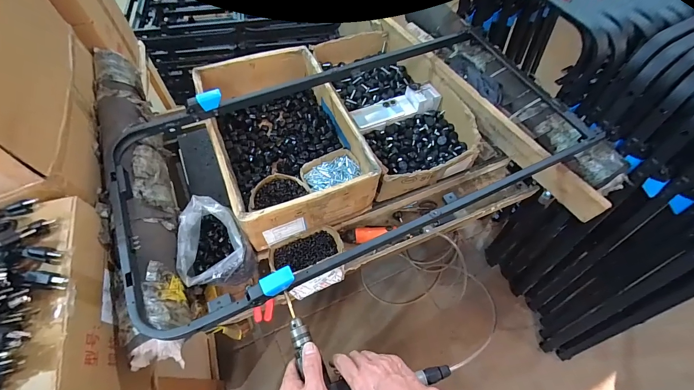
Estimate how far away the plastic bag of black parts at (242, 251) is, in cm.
73.4
